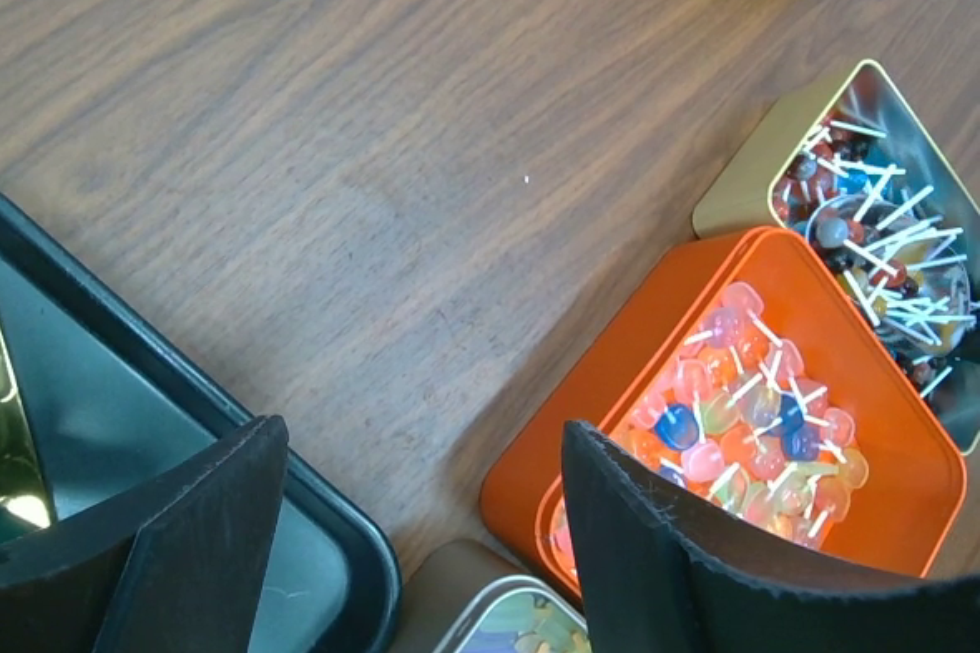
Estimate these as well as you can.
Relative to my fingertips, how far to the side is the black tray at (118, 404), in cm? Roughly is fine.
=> Close to 12cm to the left.
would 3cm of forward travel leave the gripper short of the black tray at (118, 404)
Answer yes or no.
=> yes
